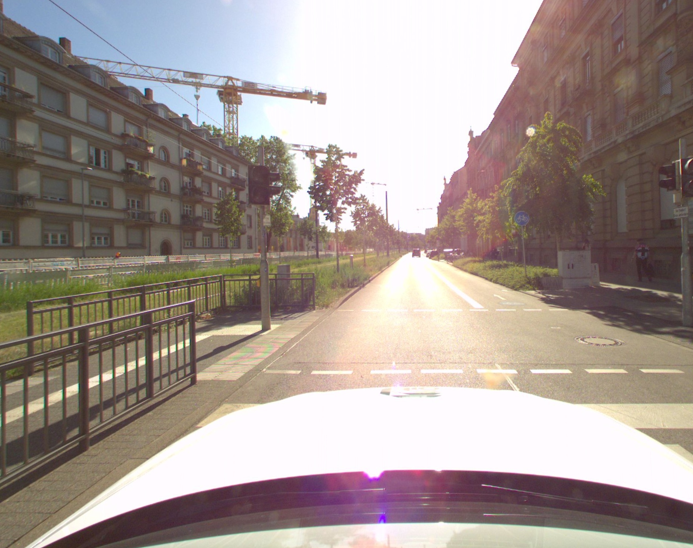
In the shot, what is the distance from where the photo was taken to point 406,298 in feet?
38.0

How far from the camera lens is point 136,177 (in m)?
35.3

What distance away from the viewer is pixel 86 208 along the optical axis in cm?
3160

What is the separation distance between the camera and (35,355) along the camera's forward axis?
640 cm

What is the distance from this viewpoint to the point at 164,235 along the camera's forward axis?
40213 mm

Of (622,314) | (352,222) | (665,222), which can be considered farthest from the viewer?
(352,222)

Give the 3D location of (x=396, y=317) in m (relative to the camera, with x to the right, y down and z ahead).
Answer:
(1.20, 0.99, 8.45)

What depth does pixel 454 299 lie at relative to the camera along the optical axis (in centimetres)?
1117

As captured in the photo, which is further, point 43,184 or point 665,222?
point 43,184

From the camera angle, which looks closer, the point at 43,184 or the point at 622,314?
the point at 622,314

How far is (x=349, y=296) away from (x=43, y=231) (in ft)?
87.0

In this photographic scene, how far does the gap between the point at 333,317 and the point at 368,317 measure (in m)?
0.82

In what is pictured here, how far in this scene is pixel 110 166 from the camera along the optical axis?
33.6 meters

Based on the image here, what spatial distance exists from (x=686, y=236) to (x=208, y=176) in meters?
47.6

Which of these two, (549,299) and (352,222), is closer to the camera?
(549,299)

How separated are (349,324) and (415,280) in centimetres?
1122

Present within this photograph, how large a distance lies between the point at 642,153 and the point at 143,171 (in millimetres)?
39641

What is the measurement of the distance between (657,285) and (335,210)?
13.2 m

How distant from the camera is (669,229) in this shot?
43.3 feet

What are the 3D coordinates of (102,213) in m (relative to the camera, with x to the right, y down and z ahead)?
(-19.35, -4.95, 33.01)

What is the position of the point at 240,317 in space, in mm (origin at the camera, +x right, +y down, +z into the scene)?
(-2395, 983, 9212)

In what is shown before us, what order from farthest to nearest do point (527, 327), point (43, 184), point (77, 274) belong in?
1. point (43, 184)
2. point (77, 274)
3. point (527, 327)

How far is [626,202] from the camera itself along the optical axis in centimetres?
1605
